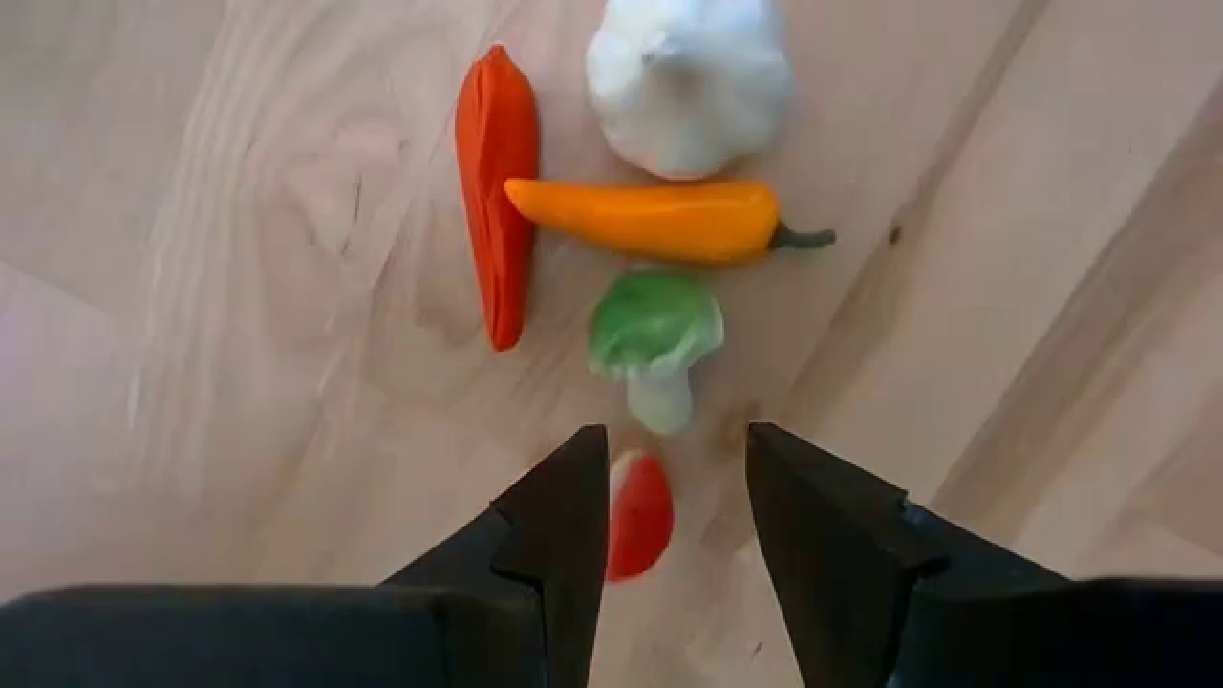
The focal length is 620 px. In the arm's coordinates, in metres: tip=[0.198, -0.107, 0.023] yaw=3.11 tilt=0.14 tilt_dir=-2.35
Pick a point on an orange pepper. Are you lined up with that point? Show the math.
Orange pepper: pixel (652, 218)
Where the gripper would land: (656, 419)
Error right in the picture: about -0.001 m
Error up in the picture: about 0.041 m
Picture right, in the arm's axes = (cos(yaw), sin(yaw)) = (cos(3.11), sin(3.11)) = (-1.000, 0.032)
Picture up, in the arm's axes = (-sin(yaw), cos(yaw)) = (-0.032, -1.000)
Move = error right * picture right + error up * picture up = -0.001 * (-1.000, 0.032) + 0.041 * (-0.032, -1.000) = (0.000, -0.041) m
Target = tip + move = (0.198, -0.107) + (0.000, -0.041) = (0.198, -0.148) m
Length of the move = sqrt(0.000^2 + (-0.041)^2) = 0.041 m
Lined up (within 0.02 m)? 0.041 >= 0.02, so no
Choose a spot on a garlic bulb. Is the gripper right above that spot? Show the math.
Garlic bulb: pixel (690, 77)
Where the gripper would land: (656, 419)
Error right in the picture: about 0.003 m
Error up in the picture: about 0.063 m
Picture right, in the arm's axes = (cos(yaw), sin(yaw)) = (cos(3.11), sin(3.11)) = (-1.000, 0.032)
Picture up, in the arm's axes = (-sin(yaw), cos(yaw)) = (-0.032, -1.000)
Move = error right * picture right + error up * picture up = 0.003 * (-1.000, 0.032) + 0.063 * (-0.032, -1.000) = (-0.005, -0.063) m
Target = tip + move = (0.198, -0.107) + (-0.005, -0.063) = (0.193, -0.170) m
Length of the move = sqrt((-0.005)^2 + (-0.063)^2) = 0.063 m
Lined up (within 0.02 m)? 0.063 >= 0.02, so no
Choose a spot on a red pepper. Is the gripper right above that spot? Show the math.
Red pepper: pixel (499, 188)
Where the gripper would land: (656, 419)
Error right in the picture: about -0.029 m
Error up in the picture: about 0.046 m
Picture right, in the arm's axes = (cos(yaw), sin(yaw)) = (cos(3.11), sin(3.11)) = (-1.000, 0.032)
Picture up, in the arm's axes = (-sin(yaw), cos(yaw)) = (-0.032, -1.000)
Move = error right * picture right + error up * picture up = -0.029 * (-1.000, 0.032) + 0.046 * (-0.032, -1.000) = (0.028, -0.047) m
Target = tip + move = (0.198, -0.107) + (0.028, -0.047) = (0.226, -0.154) m
Length of the move = sqrt(0.028^2 + (-0.047)^2) = 0.055 m
Lined up (within 0.02 m)? 0.055 >= 0.02, so no
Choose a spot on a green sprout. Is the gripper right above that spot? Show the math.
Green sprout: pixel (652, 335)
Where the gripper would land: (656, 419)
Error right in the picture: about -0.002 m
Error up in the picture: about 0.020 m
Picture right, in the arm's axes = (cos(yaw), sin(yaw)) = (cos(3.11), sin(3.11)) = (-1.000, 0.032)
Picture up, in the arm's axes = (-sin(yaw), cos(yaw)) = (-0.032, -1.000)
Move = error right * picture right + error up * picture up = -0.002 * (-1.000, 0.032) + 0.020 * (-0.032, -1.000) = (0.001, -0.020) m
Target = tip + move = (0.198, -0.107) + (0.001, -0.020) = (0.199, -0.127) m
Length of the move = sqrt(0.001^2 + (-0.020)^2) = 0.02002 m
Lined up (within 0.02 m)? 0.02002 >= 0.02, so no
